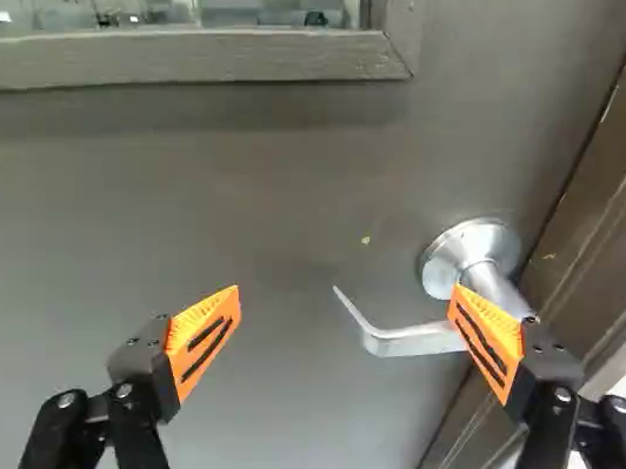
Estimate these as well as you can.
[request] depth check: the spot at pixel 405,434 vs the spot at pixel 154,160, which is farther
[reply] The spot at pixel 405,434.
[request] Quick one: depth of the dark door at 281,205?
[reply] 18.8 centimeters.
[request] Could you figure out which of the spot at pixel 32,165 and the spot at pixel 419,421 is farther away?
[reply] The spot at pixel 419,421.
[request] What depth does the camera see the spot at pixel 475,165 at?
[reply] 18.1 centimeters.
